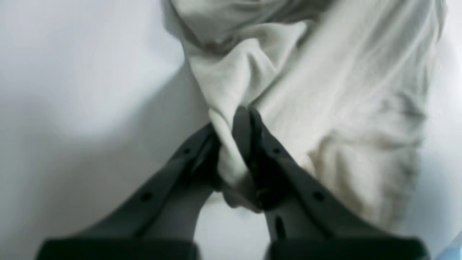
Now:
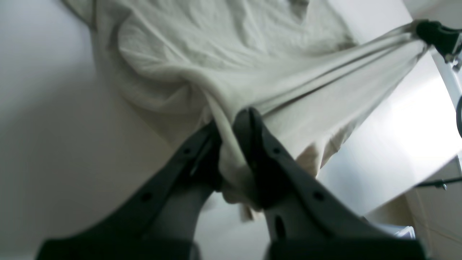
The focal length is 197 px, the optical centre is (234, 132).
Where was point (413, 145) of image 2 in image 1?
out of view
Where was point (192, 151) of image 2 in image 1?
on the gripper
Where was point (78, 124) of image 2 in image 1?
[44, 187]
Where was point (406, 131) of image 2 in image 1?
out of view
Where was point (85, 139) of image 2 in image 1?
[52, 204]
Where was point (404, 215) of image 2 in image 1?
out of view
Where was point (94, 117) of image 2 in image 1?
[60, 176]
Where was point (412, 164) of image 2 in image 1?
out of view
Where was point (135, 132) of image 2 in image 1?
[105, 185]
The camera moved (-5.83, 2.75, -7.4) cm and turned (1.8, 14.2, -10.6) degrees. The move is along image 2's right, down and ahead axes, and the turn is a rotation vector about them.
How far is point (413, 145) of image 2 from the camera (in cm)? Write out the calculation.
Match in image 1: out of view, so can't triangulate
Depth by eye ≈ 45.0 cm
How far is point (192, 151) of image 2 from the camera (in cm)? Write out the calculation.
Match in image 1: it moves with the camera, so can't triangulate
Depth by eye ≈ 8.6 cm
